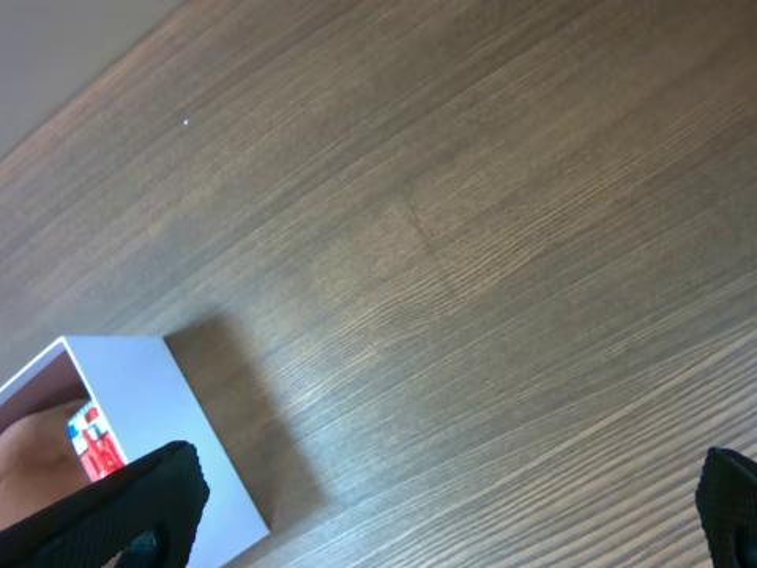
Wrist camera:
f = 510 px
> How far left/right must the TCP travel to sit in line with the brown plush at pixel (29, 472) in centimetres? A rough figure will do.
30 left
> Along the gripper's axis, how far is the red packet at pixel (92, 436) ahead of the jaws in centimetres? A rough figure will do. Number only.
21
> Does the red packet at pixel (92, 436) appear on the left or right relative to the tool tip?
left
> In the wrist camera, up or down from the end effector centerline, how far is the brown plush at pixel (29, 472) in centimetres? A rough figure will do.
20 down
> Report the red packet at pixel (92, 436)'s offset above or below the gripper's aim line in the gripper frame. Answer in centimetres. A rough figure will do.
18 down
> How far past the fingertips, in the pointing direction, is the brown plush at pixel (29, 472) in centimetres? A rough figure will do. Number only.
20
